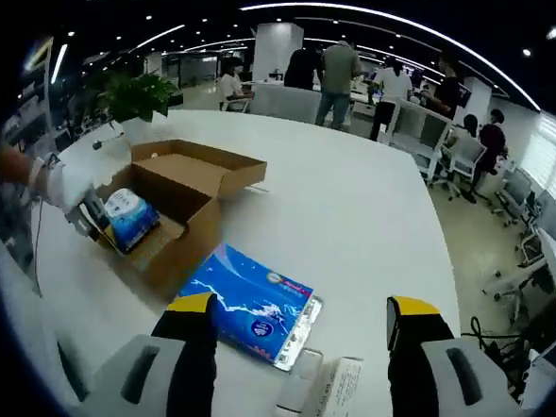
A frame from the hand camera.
the box @ [182, 234] camera depth ... 24.4 centimetres.
lens-to-point [328, 79] distance ... 202.2 centimetres.
distance from the box @ [182, 234] to point [328, 79] ... 251.6 centimetres.
Euclidean the flat blue packet @ [253, 305]–the pack @ [129, 216] ... 28.6 centimetres.
depth at the white table @ [357, 216] ... 41.5 centimetres.
nearest pick (the flat blue packet @ [253, 305], point [151, 91]) ... The flat blue packet @ [253, 305].
the pack @ [129, 216] distance from lens ... 29.8 centimetres.
